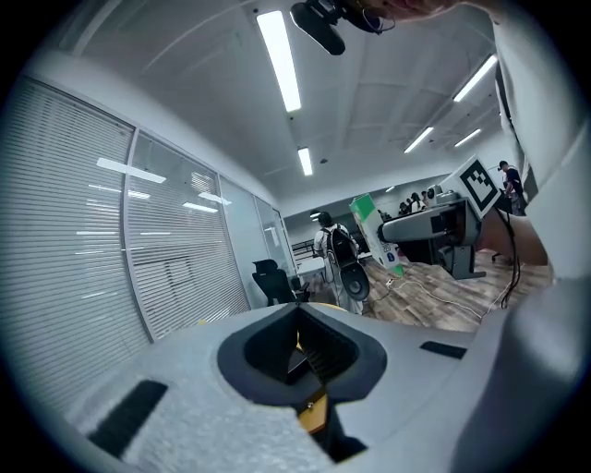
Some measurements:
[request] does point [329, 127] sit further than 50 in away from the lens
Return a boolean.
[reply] True
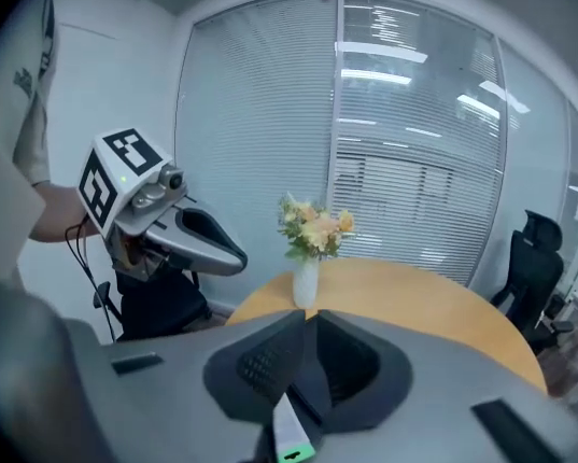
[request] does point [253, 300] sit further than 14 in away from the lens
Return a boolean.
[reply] True
